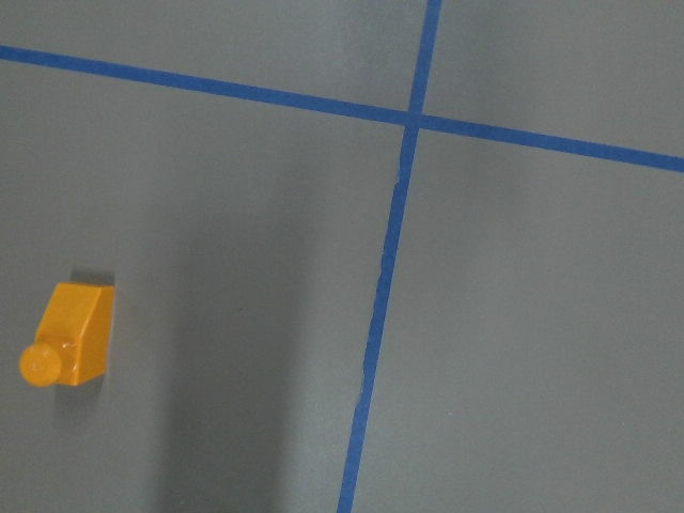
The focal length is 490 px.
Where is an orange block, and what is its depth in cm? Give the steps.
Pixel: (67, 353)
Edge pixels: (62, 384), (70, 284)
Apparent size = √((70 − 62)² + (384 − 284)²) = 100 px
Real size ≈ 6.6 cm
Depth = focal length × real size / apparent size = 490 × 6.6 / 100 = 32.3 cm
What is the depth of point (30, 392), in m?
0.36
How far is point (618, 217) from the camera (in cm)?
35.3
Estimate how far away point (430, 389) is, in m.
0.35
